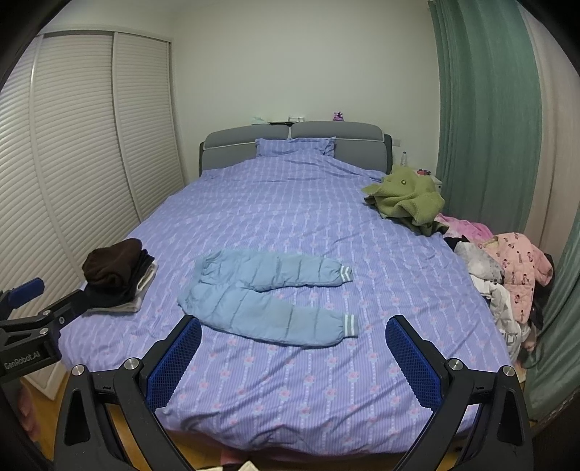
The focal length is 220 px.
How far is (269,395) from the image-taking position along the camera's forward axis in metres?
0.41

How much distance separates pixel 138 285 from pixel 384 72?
8.197ft

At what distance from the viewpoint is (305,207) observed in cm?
110.4

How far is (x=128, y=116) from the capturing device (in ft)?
4.36

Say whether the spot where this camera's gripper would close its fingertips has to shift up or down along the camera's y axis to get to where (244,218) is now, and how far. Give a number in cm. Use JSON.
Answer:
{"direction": "up", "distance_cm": 18.5}

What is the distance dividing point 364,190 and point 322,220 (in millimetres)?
332

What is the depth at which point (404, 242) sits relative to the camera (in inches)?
32.65

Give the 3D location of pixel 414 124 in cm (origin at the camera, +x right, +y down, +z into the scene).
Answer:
(125.2, -127.3, 175.6)

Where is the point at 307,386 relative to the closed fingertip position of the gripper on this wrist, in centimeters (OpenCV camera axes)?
(3.5, 26.5, 29.9)

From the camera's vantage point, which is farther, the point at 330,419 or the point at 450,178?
the point at 450,178

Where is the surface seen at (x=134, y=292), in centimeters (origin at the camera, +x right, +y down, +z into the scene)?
(-51.6, 14.0, 59.4)

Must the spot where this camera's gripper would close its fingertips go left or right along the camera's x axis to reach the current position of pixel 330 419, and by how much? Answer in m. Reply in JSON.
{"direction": "right", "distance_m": 0.079}

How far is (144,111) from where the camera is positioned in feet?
4.92

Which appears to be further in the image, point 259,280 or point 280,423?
point 259,280

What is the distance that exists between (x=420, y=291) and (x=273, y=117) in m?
2.10

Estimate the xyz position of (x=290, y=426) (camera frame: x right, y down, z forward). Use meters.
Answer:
(-0.001, 0.359, 0.349)

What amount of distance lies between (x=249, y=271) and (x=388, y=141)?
6.109ft

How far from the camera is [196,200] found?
1.35 meters

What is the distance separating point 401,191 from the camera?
1.00 metres

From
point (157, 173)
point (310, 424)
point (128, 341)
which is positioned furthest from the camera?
point (157, 173)

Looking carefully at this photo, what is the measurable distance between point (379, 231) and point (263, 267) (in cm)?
52.7

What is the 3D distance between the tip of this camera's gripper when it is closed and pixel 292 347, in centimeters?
42.4

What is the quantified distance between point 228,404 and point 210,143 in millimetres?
2233

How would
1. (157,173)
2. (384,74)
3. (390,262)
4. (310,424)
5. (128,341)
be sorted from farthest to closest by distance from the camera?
1. (157,173)
2. (384,74)
3. (390,262)
4. (128,341)
5. (310,424)

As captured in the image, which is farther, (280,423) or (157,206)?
(157,206)

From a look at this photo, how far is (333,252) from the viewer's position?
2.644 feet

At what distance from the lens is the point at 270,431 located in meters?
0.35
